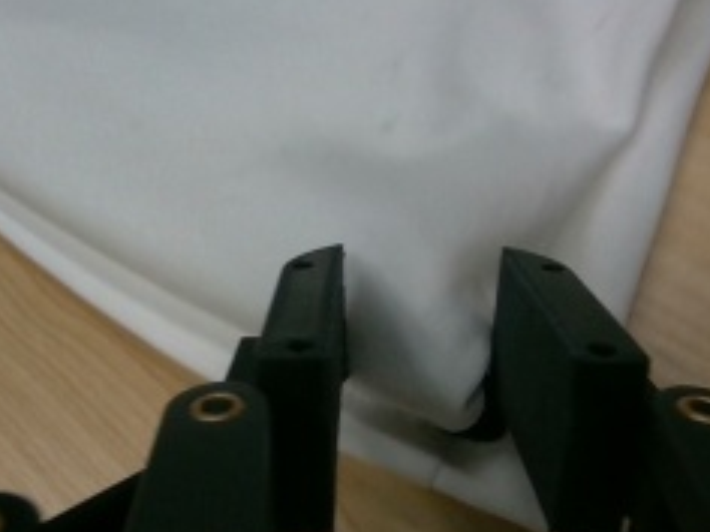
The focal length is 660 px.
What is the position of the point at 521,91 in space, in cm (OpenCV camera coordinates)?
(3.3, -3.5, 13.0)

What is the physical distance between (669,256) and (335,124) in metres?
0.07

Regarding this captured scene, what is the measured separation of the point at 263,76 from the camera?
15.7 centimetres

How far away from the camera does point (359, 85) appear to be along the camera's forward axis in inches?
5.65

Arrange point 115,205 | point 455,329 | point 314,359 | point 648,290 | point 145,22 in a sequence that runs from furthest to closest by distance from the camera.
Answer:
point 145,22, point 115,205, point 648,290, point 455,329, point 314,359

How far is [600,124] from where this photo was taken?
0.395 ft

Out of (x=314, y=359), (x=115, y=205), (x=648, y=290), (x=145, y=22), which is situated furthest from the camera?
(x=145, y=22)

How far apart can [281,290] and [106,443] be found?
0.07 meters

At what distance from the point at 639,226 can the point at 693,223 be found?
0.02m

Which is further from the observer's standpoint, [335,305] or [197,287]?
[197,287]

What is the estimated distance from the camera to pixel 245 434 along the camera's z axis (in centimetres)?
6.4

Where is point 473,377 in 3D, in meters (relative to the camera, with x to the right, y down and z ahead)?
(0.017, 0.016, 0.094)

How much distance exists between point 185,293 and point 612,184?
8.2cm

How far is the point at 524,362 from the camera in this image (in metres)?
0.08

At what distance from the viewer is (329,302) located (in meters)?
0.08

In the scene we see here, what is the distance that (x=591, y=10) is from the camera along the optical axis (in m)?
0.14

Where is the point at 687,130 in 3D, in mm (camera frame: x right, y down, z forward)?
(71, -29, 139)

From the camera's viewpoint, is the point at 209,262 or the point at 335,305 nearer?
the point at 335,305

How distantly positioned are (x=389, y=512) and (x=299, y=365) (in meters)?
0.05

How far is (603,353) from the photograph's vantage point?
0.07 m

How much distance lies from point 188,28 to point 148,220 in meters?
0.06

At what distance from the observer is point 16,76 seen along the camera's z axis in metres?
0.18

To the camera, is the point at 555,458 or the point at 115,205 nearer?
the point at 555,458
